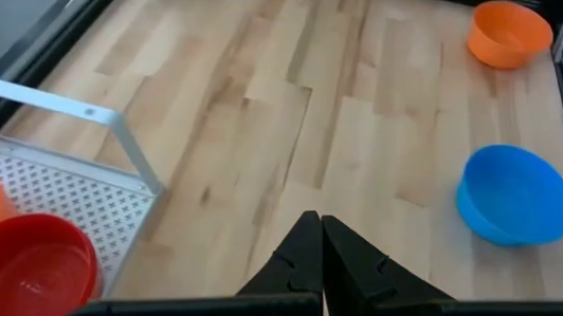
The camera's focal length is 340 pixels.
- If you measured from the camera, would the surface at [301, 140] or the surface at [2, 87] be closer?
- The surface at [2, 87].
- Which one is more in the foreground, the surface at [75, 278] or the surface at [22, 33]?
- The surface at [75, 278], by the look of it.
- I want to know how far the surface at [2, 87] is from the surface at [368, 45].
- They're about 460 millimeters apart.
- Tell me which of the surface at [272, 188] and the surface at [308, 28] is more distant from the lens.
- My answer is the surface at [308, 28].
